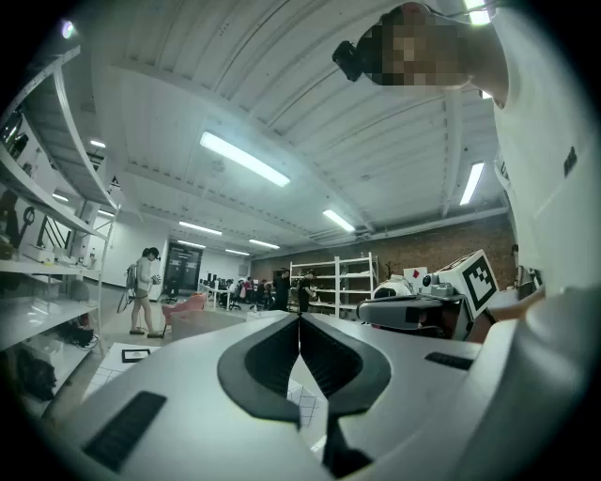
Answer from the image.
Assess if point <309, 206> is at a larger distance from the camera than point <181, 292>. Reply YES or NO.
NO
Assess if point <351, 122> is at a larger distance from the camera than point <383, 272>. Reply YES or NO.
NO
Assess if point <240, 118> is at a larger distance from the camera than point <174, 266>. Reply YES or NO.
NO
Would point <388, 231> be more than 20 feet from the camera in this shot? Reply YES or NO.
NO
What's the 3D distance point <351, 122> to point <181, 292>? Answer in feet.
about 23.4 feet
